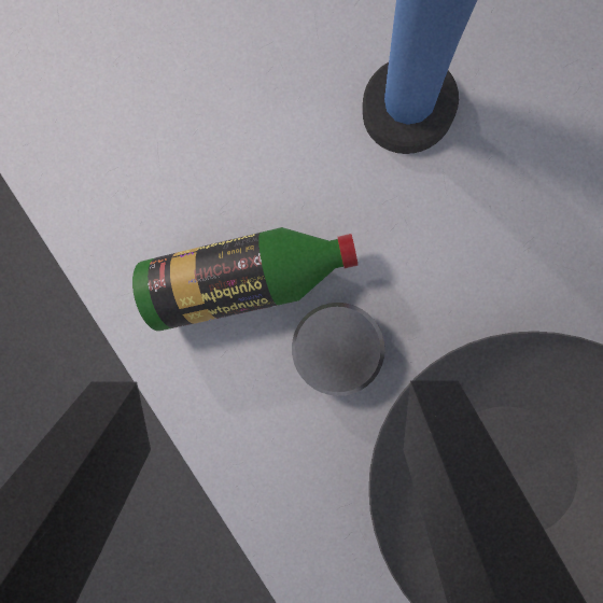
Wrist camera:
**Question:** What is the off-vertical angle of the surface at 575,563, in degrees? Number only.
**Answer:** 58

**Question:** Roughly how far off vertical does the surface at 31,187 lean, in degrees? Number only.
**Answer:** 90

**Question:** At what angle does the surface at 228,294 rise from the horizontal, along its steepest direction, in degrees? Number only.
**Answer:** 34

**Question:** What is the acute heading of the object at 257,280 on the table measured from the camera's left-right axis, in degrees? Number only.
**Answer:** 12

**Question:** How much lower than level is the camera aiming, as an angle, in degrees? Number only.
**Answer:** 81

